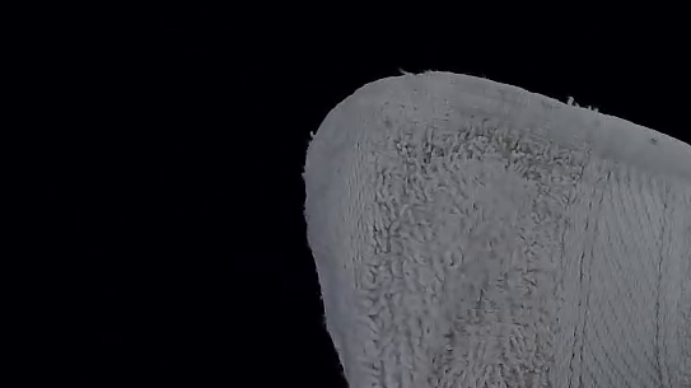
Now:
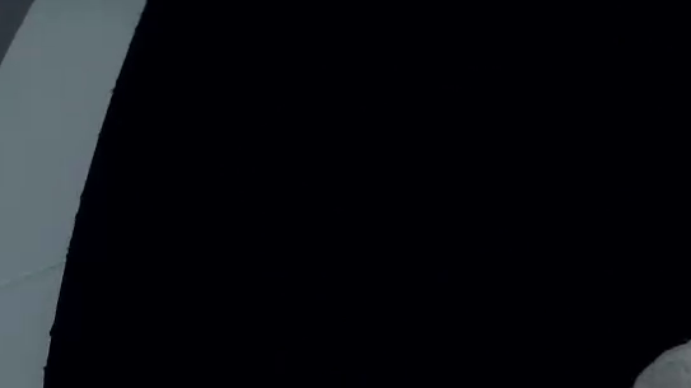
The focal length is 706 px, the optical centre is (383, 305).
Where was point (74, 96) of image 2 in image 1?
out of view
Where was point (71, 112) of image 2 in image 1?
out of view
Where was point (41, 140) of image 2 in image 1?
out of view
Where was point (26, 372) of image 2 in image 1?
out of view
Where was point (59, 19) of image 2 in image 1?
out of view
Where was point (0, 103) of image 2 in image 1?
out of view
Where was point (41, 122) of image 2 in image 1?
out of view
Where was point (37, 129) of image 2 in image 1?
out of view
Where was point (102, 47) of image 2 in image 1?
out of view
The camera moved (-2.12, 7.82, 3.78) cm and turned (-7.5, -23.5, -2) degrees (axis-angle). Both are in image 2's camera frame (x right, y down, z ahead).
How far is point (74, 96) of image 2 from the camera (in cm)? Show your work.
Same point in image 1: out of view, so can't triangulate
Depth ≈ 40.7 cm
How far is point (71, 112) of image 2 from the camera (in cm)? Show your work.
Same point in image 1: out of view, so can't triangulate
Depth ≈ 39.9 cm
